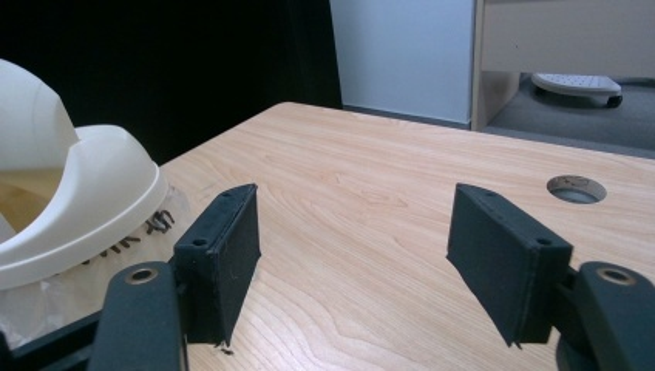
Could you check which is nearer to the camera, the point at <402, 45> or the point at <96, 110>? point at <96, 110>
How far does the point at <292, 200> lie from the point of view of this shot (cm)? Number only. 41.6
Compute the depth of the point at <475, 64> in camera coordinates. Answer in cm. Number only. 140.6
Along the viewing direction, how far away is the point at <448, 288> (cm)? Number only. 27.1
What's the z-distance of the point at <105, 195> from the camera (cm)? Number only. 20.1
